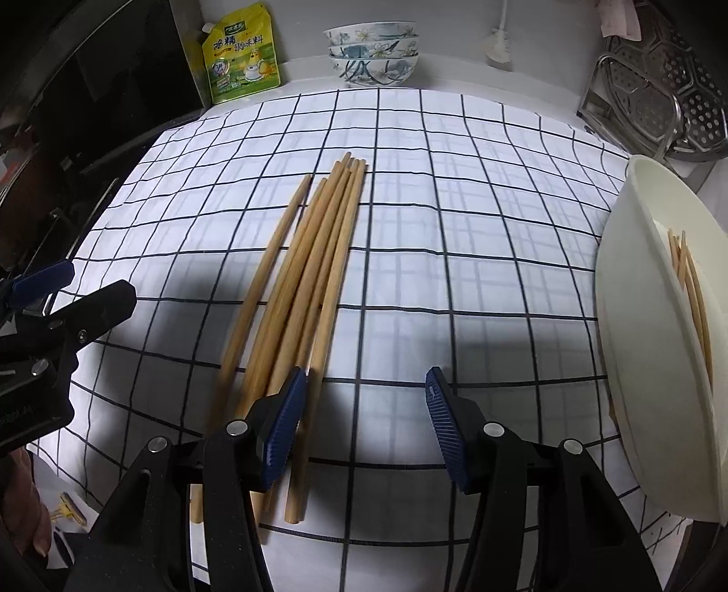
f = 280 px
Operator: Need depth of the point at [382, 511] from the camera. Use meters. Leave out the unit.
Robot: 0.102
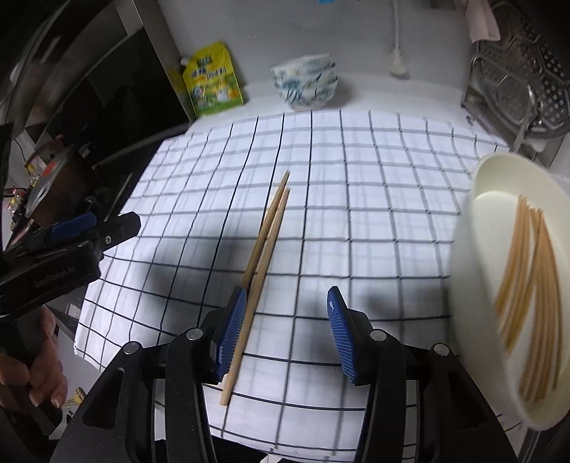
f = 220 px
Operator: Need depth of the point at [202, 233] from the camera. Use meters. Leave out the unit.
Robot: 0.252
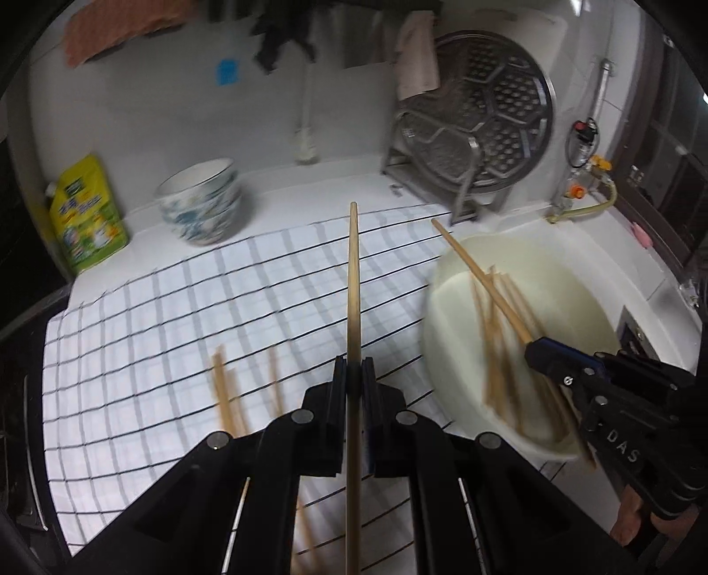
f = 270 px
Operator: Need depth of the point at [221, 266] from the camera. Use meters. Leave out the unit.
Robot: 0.317
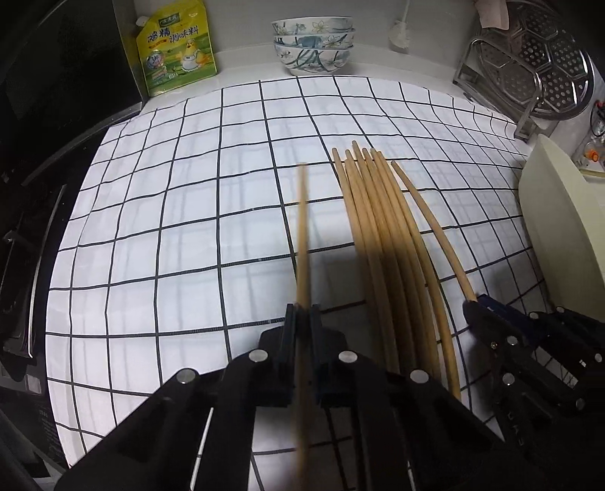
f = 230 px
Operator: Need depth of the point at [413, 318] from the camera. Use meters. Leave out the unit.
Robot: 0.127
